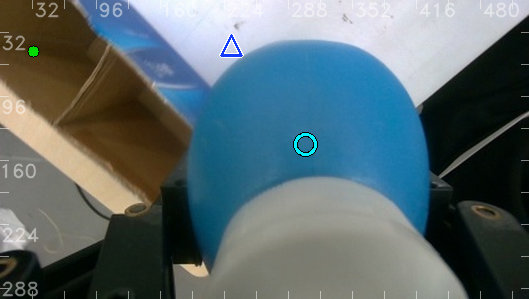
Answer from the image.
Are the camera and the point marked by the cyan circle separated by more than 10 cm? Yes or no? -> No
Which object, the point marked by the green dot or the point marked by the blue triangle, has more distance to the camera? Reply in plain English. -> I think the point marked by the blue triangle.
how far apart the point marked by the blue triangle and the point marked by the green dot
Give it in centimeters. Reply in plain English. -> Close to 22.2 cm.
